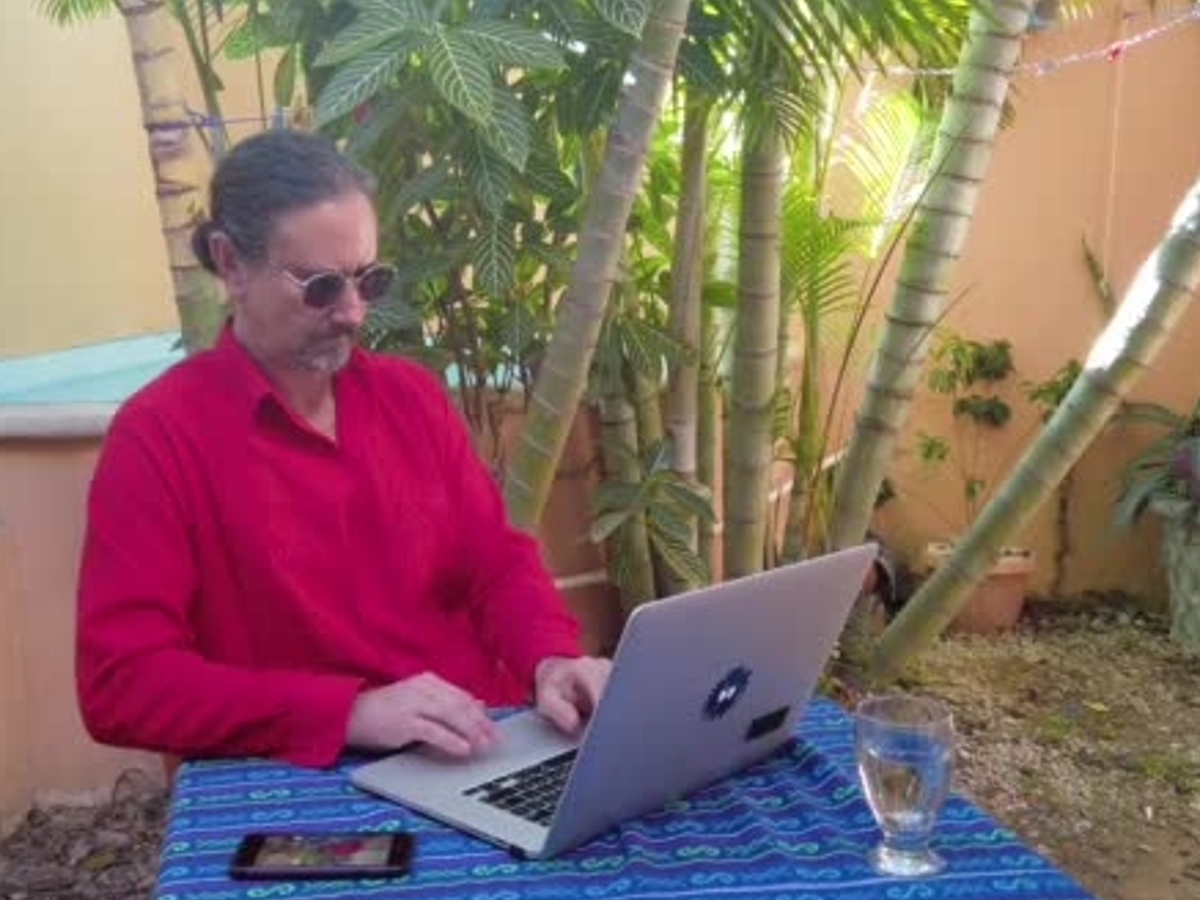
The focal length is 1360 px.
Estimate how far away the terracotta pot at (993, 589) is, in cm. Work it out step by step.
Edges: (922, 564), (1035, 564)
Actual size parallel to the image plane ≈ 35.4 cm
Apparent size = 1035 - 922 = 113 px
Depth = focal length × actual size / apparent size = 1360 × 35.4 / 113 = 426.1 cm
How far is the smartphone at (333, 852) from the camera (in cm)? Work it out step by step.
Edges: (232, 856), (413, 856)
Actual size parallel to the image plane ≈ 14.3 cm
Apparent size = 413 - 232 = 181 px
Depth = focal length × actual size / apparent size = 1360 × 14.3 / 181 = 107.4 cm
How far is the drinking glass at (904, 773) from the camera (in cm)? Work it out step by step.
Edges: (904, 693), (904, 876)
Actual size parallel to the image plane ≈ 14.4 cm
Apparent size = 876 - 693 = 183 px
Depth = focal length × actual size / apparent size = 1360 × 14.4 / 183 = 107.0 cm
